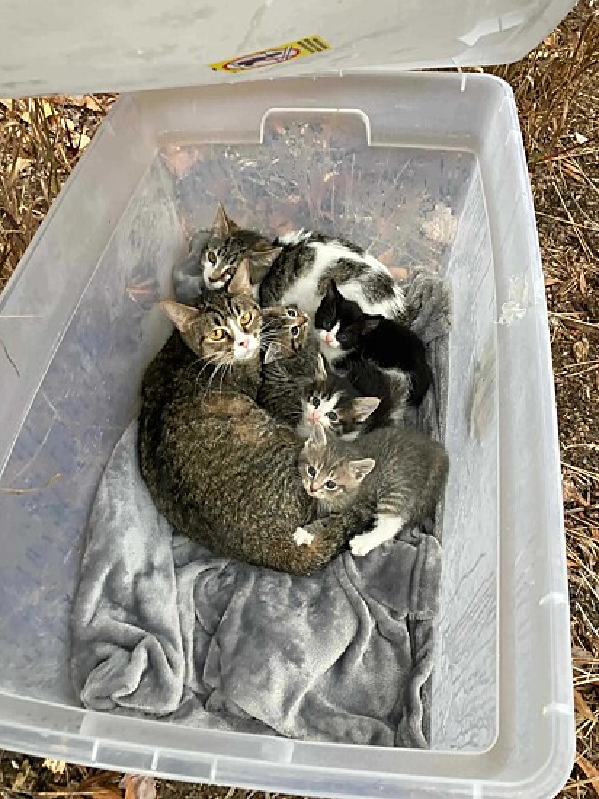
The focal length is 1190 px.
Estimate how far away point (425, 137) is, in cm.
129.7
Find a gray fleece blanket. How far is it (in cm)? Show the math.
Pixel: (259, 617)
Edge pixels: (71, 657), (438, 574)
Size in the image = √((438 - 71)² + (657 - 574)²) = 376 px
Physical size ≈ 37.4 cm
Distance = focal length · physical size / size in the image = 1190 · 37.4 / 376 = 118.4 cm
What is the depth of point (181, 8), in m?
0.88
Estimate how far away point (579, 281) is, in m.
1.48
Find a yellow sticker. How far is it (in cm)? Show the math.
Pixel: (272, 56)
Edge pixels: (211, 69), (329, 44)
Size in the image = √((329 - 211)² + (69 - 44)²) = 121 px
Physical size ≈ 9.7 cm
Distance = focal length · physical size / size in the image = 1190 · 9.7 / 121 = 95.4 cm
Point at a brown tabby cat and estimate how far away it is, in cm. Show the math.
Pixel: (228, 446)
Edge pixels: (167, 303), (284, 571)
Size in the image = √((284 - 167)² + (571 - 303)²) = 292 px
Physical size ≈ 29.7 cm
Distance = focal length · physical size / size in the image = 1190 · 29.7 / 292 = 121.0 cm
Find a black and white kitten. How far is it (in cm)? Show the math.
Pixel: (298, 269)
Edge pixels: (202, 249), (403, 293)
Size in the image = √((403 - 202)² + (293 - 249)²) = 206 px
Physical size ≈ 22.9 cm
Distance = focal length · physical size / size in the image = 1190 · 22.9 / 206 = 132.3 cm
